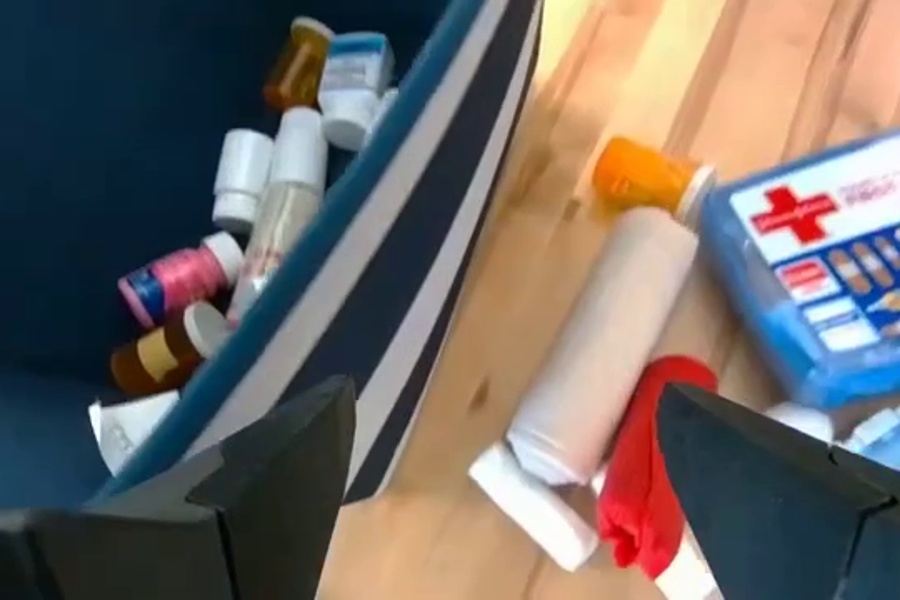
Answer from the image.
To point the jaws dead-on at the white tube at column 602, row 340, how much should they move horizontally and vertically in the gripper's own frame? You'd move 7.1 cm to the right and 6.7 cm down.
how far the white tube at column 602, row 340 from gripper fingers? Close to 20.6 cm.
